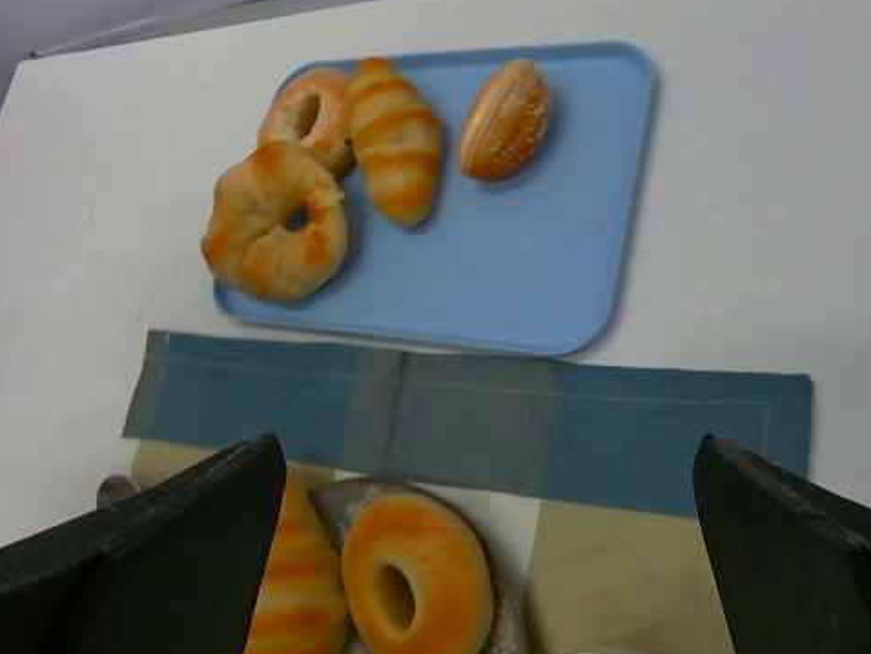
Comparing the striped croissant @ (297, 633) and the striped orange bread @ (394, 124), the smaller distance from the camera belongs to the striped croissant.
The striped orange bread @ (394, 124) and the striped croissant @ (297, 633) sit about 13in from each other.
